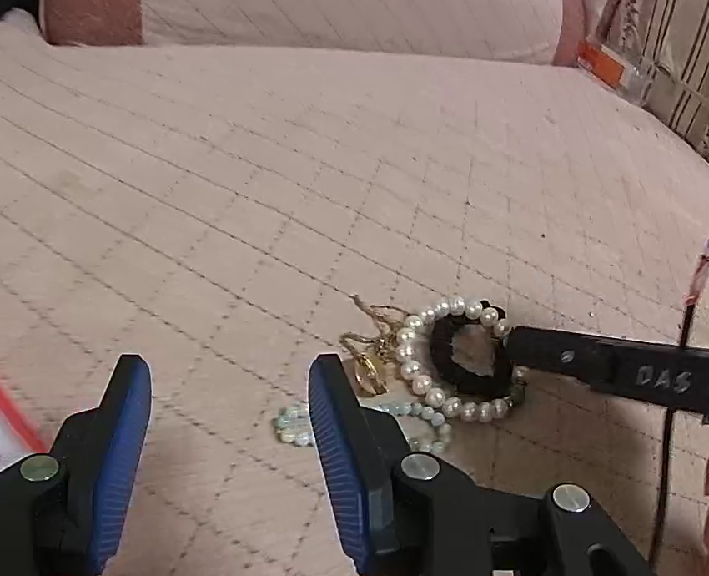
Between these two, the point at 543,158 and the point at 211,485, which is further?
the point at 543,158

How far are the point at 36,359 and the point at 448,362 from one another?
0.187 metres

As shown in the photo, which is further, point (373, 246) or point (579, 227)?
point (579, 227)

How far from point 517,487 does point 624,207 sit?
332 mm

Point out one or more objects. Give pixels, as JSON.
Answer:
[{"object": "pearl bracelet", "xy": [417, 346]}]

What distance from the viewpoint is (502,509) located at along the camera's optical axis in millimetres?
82

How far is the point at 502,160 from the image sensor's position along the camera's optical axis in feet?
1.396

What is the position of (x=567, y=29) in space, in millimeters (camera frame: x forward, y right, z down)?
(709, 370, -395)

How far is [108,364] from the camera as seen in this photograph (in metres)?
0.193

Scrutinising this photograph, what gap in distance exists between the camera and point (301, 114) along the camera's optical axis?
0.385 metres

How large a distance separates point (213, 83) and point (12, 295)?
10.48 inches

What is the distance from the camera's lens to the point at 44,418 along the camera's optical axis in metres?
0.167

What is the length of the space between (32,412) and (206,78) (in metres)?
0.326

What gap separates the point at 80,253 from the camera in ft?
0.747

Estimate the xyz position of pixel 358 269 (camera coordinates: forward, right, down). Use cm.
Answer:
(27.9, 0.2, -1.0)

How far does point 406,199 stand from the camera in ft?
1.112

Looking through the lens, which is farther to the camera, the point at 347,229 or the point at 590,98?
the point at 590,98

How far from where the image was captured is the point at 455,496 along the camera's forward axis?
7.8cm
